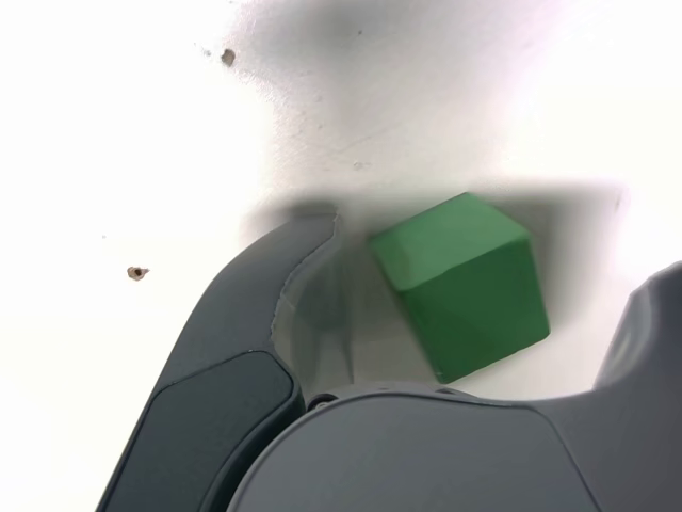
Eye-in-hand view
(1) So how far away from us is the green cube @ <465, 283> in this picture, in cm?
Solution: Roughly 11.5 cm
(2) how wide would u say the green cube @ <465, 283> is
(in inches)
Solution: Roughly 1.5 in
